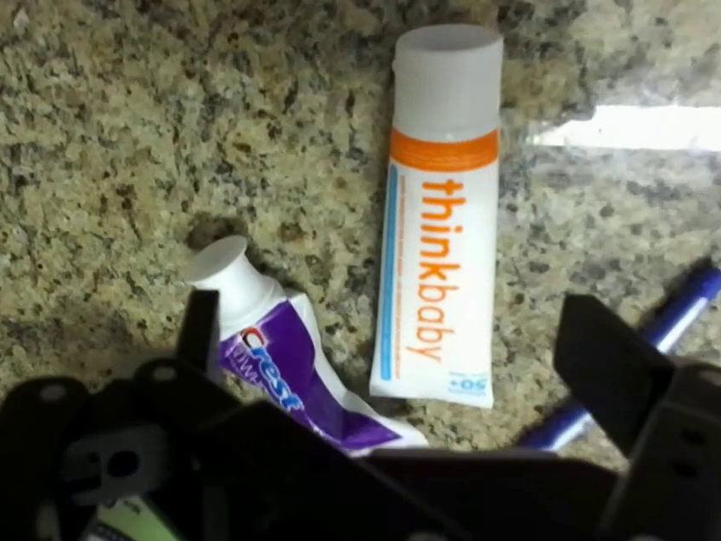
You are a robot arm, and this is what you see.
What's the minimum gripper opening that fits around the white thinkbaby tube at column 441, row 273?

4.0cm.

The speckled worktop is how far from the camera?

27.6cm.

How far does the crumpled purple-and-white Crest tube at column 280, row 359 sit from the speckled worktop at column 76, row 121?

13.8cm.

